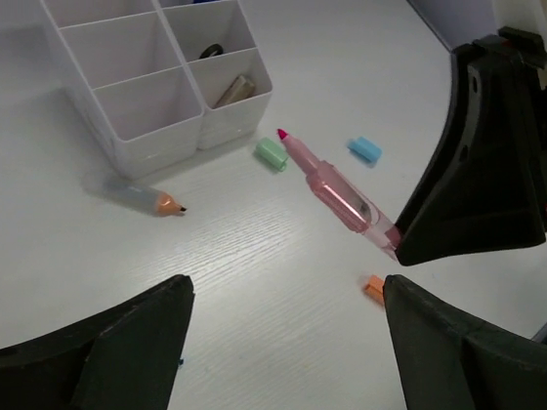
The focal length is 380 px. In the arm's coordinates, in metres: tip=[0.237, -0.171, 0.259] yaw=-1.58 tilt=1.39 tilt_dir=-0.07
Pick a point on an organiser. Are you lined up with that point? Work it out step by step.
Organiser: pixel (132, 111)
Going straight down, the gripper lands at: (211, 376)
Error right in the image ≈ -0.114 m
Error up in the image ≈ 0.245 m
Image right, in the arm's axes = (cos(yaw), sin(yaw)) = (cos(-1.58), sin(-1.58)) = (-0.009, -1.000)
Image up, in the arm's axes = (-sin(yaw), cos(yaw)) = (1.000, -0.009)
Move = error right * image right + error up * image up = -0.114 * (-0.009, -1.000) + 0.245 * (1.000, -0.009) = (0.246, 0.112) m
Goal = tip + move = (0.237, -0.171) + (0.246, 0.112) = (0.483, -0.059) m
Length of the move = sqrt(0.246^2 + 0.112^2) = 0.270 m
Lined up (within 0.02 m)? 0.270 >= 0.02, so no
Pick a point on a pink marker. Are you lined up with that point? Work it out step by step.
Pink marker: pixel (341, 199)
Going straight down, the gripper lands at: (211, 376)
Error right in the image ≈ 0.042 m
Error up in the image ≈ 0.070 m
Image right, in the arm's axes = (cos(yaw), sin(yaw)) = (cos(-1.58), sin(-1.58)) = (-0.009, -1.000)
Image up, in the arm's axes = (-sin(yaw), cos(yaw)) = (1.000, -0.009)
Move = error right * image right + error up * image up = 0.042 * (-0.009, -1.000) + 0.070 * (1.000, -0.009) = (0.070, -0.043) m
Goal = tip + move = (0.237, -0.171) + (0.070, -0.043) = (0.307, -0.214) m
Length of the move = sqrt(0.070^2 + (-0.043)^2) = 0.082 m
Lined up (within 0.02 m)? 0.082 >= 0.02, so no
